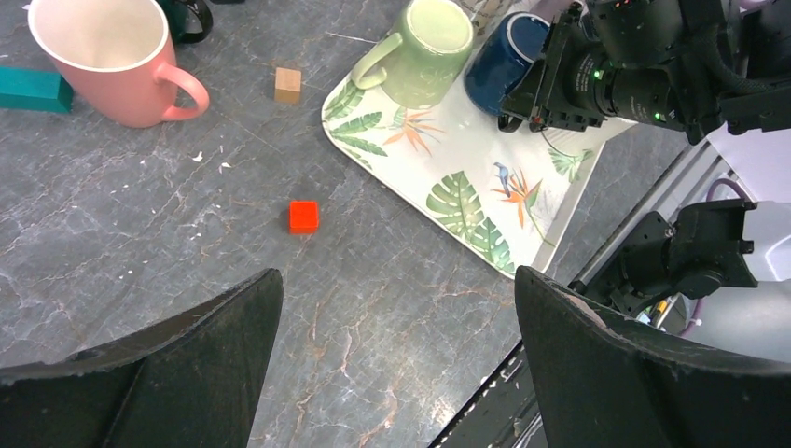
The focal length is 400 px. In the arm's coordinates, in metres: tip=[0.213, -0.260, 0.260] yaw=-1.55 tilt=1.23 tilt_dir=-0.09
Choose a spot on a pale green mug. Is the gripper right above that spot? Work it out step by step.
Pale green mug: at (423, 42)
Spot straight below the gripper: (314, 328)
Error right in the picture ≈ 0.074 m
Error up in the picture ≈ 0.262 m
Picture right, in the arm's axes = (cos(yaw), sin(yaw)) = (cos(-1.55), sin(-1.55)) = (0.021, -1.000)
Picture up, in the arm's axes = (-sin(yaw), cos(yaw)) = (1.000, 0.021)
Move = error right × picture right + error up × picture up = 0.074 × (0.021, -1.000) + 0.262 × (1.000, 0.021) = (0.264, -0.068) m
Target = tip + move = (0.213, -0.260) + (0.264, -0.068) = (0.477, -0.328) m
Length of the move = √(0.264² + (-0.068)²) = 0.273 m
Lined up (within 0.02 m)? 0.273 ≥ 0.02, so no
